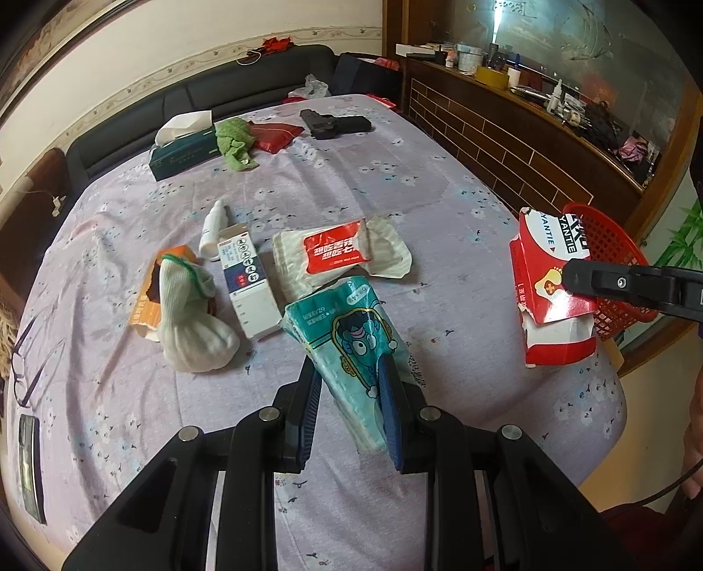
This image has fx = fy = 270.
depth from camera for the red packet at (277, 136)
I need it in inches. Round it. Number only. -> 16
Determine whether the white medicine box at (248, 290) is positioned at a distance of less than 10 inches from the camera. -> Yes
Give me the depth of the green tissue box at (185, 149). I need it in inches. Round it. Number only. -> 15
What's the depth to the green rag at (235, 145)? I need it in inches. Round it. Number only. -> 15
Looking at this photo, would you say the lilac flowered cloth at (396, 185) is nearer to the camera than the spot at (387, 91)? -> Yes
